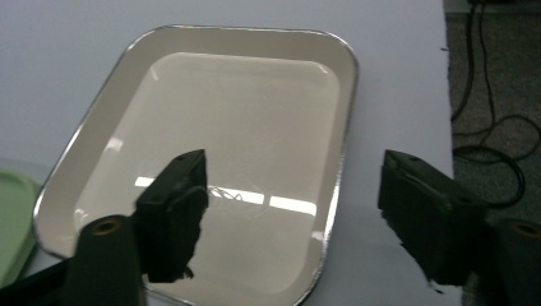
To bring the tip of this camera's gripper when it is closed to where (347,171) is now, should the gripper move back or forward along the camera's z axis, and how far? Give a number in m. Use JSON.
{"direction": "forward", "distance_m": 0.029}

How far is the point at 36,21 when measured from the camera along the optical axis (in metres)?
0.253

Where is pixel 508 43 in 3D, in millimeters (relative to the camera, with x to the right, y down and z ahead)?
(770, -352, 891)

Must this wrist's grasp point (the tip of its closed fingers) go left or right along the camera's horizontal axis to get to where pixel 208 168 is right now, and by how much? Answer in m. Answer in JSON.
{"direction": "left", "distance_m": 0.043}

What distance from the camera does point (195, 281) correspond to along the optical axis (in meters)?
0.131

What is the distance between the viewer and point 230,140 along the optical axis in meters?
0.160

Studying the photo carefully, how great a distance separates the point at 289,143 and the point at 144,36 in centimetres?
12.7

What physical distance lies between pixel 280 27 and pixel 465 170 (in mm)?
772

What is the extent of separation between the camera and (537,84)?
814mm

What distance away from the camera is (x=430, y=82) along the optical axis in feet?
0.508

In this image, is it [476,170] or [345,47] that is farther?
[476,170]

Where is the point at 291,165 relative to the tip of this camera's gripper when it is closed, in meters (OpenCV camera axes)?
(0.003, 0.000, 0.035)

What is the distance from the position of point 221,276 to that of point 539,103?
41.24 inches

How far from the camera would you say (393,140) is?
0.473 feet

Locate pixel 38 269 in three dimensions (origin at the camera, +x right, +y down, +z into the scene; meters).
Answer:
(-0.124, 0.063, 0.148)

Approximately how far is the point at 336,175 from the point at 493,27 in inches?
45.72

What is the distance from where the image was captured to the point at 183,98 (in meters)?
0.179

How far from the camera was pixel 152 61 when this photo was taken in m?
0.196

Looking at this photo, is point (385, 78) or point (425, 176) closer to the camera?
point (425, 176)

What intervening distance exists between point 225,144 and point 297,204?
5.4 cm

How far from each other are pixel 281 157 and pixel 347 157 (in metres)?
0.035

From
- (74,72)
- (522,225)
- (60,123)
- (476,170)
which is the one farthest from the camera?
(476,170)

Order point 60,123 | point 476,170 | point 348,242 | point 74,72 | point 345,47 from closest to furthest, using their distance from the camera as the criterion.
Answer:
point 348,242 → point 345,47 → point 60,123 → point 74,72 → point 476,170

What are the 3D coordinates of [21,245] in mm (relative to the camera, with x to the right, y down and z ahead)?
(-133, 50, 148)

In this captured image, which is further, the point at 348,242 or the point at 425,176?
the point at 348,242

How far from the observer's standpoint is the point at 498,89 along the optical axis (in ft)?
2.723

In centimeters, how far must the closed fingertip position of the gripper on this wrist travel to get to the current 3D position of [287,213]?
3.4
